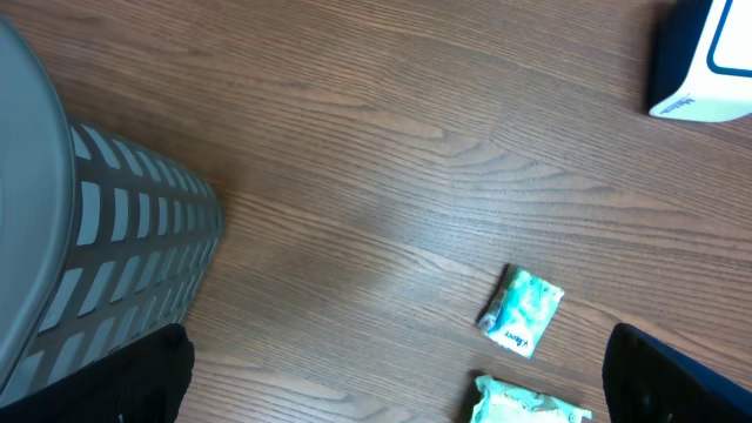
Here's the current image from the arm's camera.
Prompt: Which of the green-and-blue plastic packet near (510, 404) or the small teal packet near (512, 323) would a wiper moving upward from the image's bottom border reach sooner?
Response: The green-and-blue plastic packet

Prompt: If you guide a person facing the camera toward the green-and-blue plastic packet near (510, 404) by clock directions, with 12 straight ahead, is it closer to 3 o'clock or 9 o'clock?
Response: 9 o'clock

